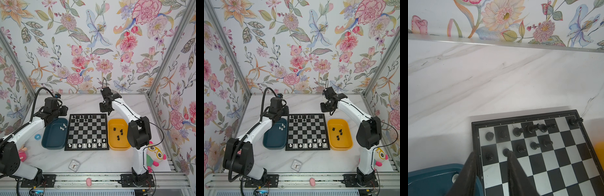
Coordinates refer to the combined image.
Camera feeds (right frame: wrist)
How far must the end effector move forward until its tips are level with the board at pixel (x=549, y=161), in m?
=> about 0.103 meters
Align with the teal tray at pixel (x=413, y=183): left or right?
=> left
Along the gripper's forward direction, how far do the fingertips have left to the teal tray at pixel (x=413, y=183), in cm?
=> about 5.5 centimeters
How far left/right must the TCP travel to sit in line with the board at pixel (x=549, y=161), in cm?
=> 13.6 centimeters right
